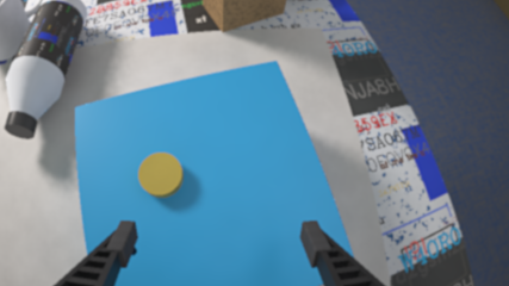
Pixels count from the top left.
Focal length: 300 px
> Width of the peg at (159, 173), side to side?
approx. 0.024 m
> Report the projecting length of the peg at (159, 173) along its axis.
approx. 0.007 m
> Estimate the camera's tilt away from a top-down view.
approx. 24°
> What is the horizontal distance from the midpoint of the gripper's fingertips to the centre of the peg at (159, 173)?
approx. 0.046 m
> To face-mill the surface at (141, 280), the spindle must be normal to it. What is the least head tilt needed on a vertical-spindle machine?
approx. 0°
